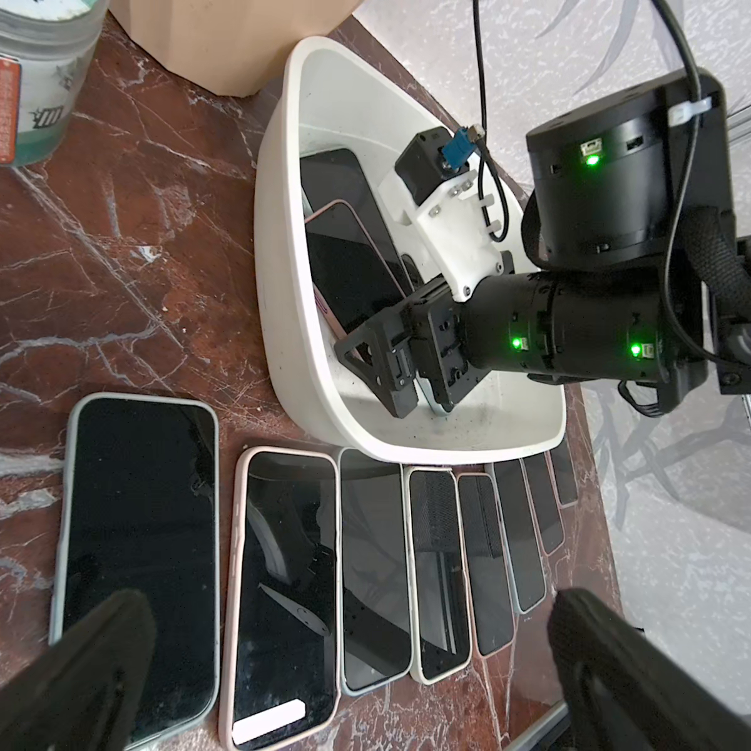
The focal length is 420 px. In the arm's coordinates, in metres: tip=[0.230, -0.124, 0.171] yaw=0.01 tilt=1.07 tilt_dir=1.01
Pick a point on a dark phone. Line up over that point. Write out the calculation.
Dark phone: at (337, 176)
Where the gripper would land: (121, 577)
Gap right in the image ≈ 0.110 m
Gap up in the image ≈ 0.281 m
Image right, in the arm's axes = (cos(yaw), sin(yaw)) = (cos(0.01), sin(0.01)) = (1.000, 0.010)
Image up, in the arm's axes = (-sin(yaw), cos(yaw)) = (-0.010, 1.000)
Move = gap right × image right + gap up × image up = 0.110 × (1.000, 0.010) + 0.281 × (-0.010, 1.000) = (0.107, 0.282) m
Goal = tip + move = (0.230, -0.124) + (0.107, 0.282) = (0.337, 0.158) m
Distance to move = √(0.107² + 0.282²) = 0.302 m
Lined up before moving (within 0.02 m)? 0.302 ≥ 0.02, so no
